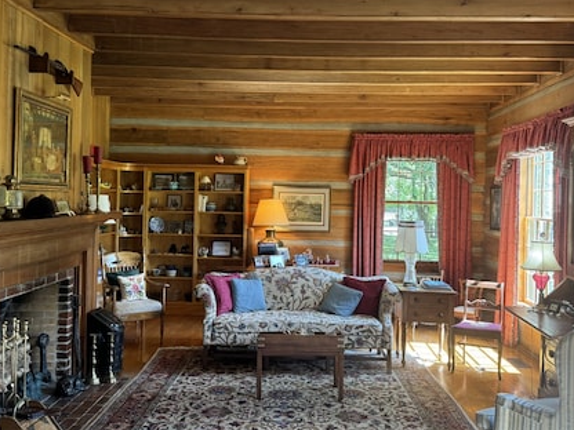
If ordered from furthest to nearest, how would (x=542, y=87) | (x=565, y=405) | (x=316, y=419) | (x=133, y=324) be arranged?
(x=133, y=324), (x=542, y=87), (x=316, y=419), (x=565, y=405)

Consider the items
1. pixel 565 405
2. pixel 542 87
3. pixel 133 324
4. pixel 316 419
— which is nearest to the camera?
pixel 565 405

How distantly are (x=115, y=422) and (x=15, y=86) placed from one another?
7.97 ft

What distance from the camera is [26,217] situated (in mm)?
3944

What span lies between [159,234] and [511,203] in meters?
4.56

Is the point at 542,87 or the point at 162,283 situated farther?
the point at 162,283

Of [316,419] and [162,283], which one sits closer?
[316,419]

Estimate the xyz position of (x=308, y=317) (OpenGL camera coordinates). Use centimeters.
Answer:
(21, -100, -560)

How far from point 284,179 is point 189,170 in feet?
4.31

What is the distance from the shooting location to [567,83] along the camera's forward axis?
532cm

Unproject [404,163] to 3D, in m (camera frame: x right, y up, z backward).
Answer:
(1.63, 0.72, -7.90)

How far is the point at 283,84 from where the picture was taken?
6302mm

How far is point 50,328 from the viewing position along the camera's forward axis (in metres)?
4.84

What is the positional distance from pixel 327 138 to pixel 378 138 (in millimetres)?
703

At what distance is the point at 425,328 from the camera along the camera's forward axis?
7.16 m

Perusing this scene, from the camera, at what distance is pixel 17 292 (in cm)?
393

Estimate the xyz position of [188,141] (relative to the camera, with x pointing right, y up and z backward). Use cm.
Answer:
(-138, 104, -799)

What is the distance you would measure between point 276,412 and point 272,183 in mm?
4181

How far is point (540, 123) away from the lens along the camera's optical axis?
5.51 m

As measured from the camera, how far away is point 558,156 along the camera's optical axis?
508cm

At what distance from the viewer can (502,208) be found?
6597 millimetres

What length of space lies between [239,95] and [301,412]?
164 inches

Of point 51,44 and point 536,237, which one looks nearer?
point 51,44
